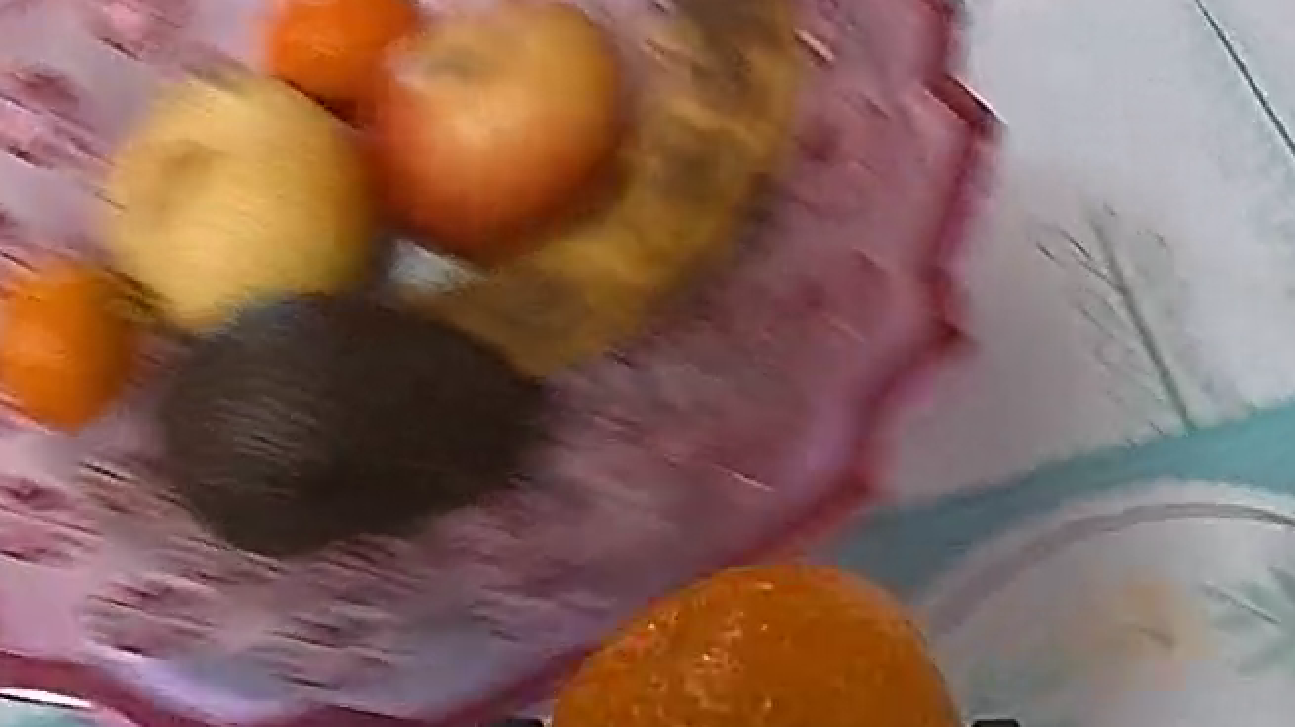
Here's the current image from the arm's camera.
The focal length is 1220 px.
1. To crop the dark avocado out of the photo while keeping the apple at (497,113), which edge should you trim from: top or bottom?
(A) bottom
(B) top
(A) bottom
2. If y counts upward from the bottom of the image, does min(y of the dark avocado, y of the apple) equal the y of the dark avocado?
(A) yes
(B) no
(A) yes
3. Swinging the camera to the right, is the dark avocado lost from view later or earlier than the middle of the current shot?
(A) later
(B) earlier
(B) earlier
